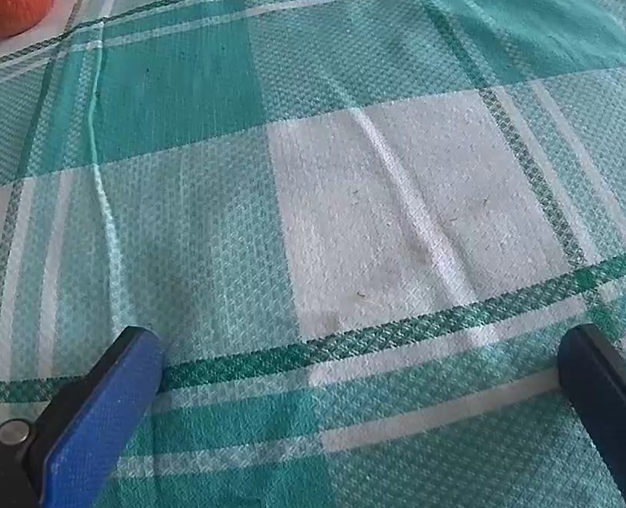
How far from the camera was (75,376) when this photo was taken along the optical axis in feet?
0.38

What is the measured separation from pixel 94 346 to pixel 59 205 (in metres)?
0.06

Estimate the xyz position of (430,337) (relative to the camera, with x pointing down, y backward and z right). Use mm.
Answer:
(21, -114, 29)

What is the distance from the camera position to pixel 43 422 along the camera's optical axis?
7.5 cm

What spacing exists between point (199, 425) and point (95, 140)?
0.364 feet

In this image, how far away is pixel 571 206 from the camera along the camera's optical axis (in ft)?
0.41

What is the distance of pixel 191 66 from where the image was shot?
17.2cm

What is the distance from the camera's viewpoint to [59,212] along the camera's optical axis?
0.14 metres

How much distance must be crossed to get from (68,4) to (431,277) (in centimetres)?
24.8

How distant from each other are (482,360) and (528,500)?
3.8 centimetres

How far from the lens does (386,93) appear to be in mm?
155

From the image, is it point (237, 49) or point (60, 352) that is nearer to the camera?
point (60, 352)

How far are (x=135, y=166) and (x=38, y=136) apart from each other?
5.5cm

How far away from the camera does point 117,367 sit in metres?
0.10

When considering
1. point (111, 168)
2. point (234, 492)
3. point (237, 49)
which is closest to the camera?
point (234, 492)

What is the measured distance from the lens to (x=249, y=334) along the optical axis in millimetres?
118

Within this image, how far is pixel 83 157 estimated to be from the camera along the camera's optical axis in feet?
0.51

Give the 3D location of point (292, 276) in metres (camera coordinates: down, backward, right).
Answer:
(0.006, -0.125, -0.005)

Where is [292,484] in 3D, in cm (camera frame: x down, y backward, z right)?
(5.4, -10.0, -0.6)

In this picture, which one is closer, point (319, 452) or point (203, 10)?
point (319, 452)

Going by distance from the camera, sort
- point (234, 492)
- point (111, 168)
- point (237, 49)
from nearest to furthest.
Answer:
point (234, 492) < point (111, 168) < point (237, 49)

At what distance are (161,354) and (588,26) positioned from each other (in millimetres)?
214
